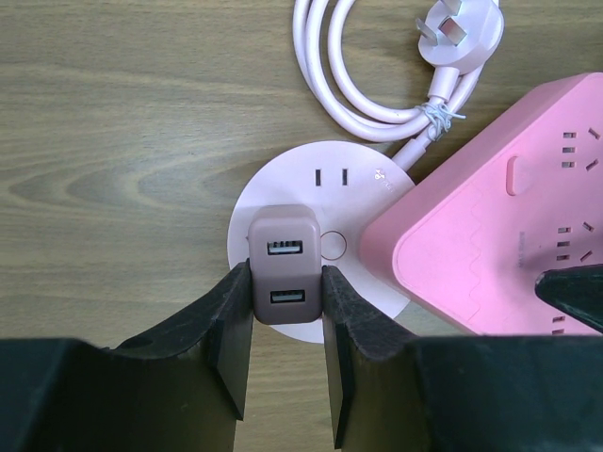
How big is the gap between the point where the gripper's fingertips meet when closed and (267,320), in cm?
2.4

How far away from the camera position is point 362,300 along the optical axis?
0.102m

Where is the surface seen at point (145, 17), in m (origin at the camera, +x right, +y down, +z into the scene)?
(-0.079, -0.106, 0.181)

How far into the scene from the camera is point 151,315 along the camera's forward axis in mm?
203

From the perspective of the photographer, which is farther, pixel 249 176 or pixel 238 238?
pixel 249 176

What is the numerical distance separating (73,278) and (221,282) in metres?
0.122

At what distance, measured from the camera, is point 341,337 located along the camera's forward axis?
0.079 meters

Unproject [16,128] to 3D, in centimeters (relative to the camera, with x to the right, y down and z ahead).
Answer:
(-14.4, -5.1, 18.2)

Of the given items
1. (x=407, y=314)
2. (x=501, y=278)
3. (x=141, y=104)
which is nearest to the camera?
(x=501, y=278)

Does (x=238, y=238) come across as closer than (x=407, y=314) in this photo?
Yes

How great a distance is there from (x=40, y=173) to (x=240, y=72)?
0.377ft

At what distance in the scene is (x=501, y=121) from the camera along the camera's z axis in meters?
0.178

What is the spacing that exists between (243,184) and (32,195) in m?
0.108

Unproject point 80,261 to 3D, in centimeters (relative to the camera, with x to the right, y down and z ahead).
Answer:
(-11.9, 1.6, 19.5)

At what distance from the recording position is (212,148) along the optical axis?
0.193m

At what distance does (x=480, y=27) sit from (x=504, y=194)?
0.082m

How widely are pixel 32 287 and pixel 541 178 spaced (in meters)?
0.255

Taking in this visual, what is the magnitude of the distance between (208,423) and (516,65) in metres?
0.231

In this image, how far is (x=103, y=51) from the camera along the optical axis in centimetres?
18.1

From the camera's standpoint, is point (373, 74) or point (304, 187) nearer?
point (304, 187)

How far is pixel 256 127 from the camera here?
194mm

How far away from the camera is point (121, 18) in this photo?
0.180 meters

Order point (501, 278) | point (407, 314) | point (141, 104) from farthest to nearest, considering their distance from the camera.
point (407, 314), point (141, 104), point (501, 278)

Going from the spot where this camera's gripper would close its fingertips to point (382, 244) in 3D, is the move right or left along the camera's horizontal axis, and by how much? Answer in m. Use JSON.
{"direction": "right", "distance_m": 0.038}

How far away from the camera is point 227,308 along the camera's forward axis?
0.317 ft

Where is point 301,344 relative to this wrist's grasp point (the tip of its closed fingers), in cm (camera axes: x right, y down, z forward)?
(0.5, 5.0, 6.5)

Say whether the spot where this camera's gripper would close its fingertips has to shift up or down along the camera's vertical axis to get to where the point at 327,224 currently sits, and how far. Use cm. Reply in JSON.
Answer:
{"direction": "up", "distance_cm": 1.9}
